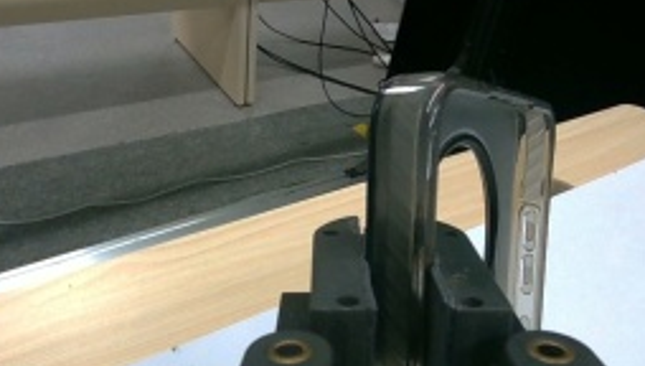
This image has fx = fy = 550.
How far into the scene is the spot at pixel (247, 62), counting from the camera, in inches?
65.8 inches.
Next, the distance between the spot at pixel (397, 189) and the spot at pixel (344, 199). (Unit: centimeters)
34.8 centimeters.
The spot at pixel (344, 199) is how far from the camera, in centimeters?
43.9 centimeters.
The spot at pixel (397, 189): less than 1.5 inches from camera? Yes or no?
No.
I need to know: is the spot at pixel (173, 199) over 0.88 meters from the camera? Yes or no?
Yes.
